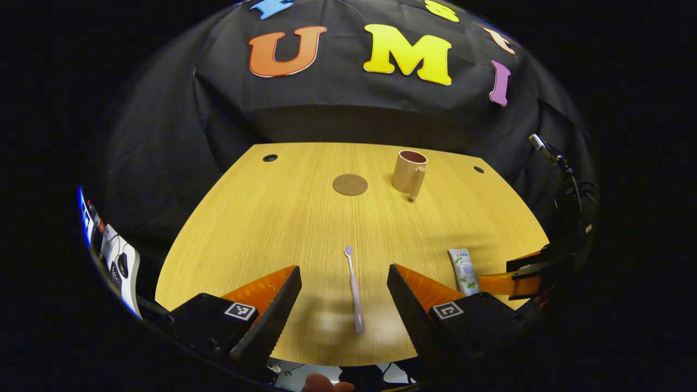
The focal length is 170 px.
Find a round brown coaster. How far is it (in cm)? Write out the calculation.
Location: (350, 184)
Opposite edges: (332, 184), (367, 184)
Apparent size = 367 − 332 = 35 px
Actual size ≈ 8.1 cm
Distance = focal length × actual size ÷ apparent size = 170 × 8.1 ÷ 35 = 39.3 cm
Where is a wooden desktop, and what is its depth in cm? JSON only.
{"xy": [261, 218], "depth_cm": 30.4}
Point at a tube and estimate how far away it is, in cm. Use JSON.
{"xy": [464, 271], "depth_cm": 21.3}
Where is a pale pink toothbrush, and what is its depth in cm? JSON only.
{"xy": [355, 288], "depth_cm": 20.6}
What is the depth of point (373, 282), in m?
0.218
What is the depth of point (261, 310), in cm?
6.9
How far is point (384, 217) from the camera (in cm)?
32.2
